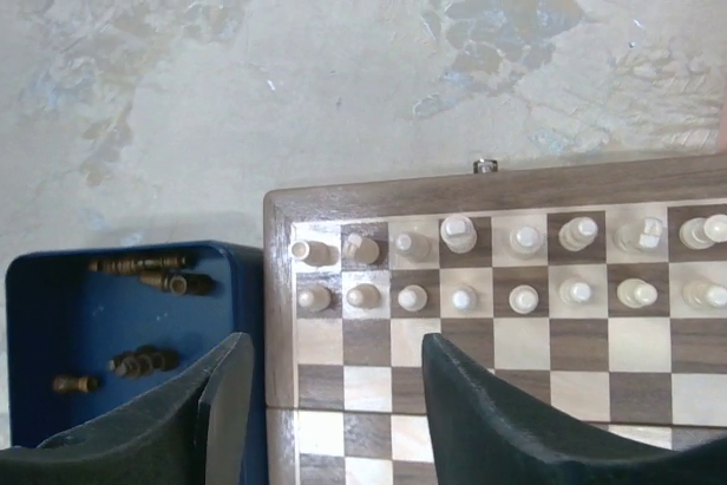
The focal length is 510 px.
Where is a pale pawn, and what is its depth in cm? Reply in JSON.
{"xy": [577, 233], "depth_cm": 27.3}
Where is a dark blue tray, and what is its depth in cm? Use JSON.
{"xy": [84, 315], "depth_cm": 41.1}
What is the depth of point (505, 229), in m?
0.297
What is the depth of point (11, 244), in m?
0.434
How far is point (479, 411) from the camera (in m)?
0.089
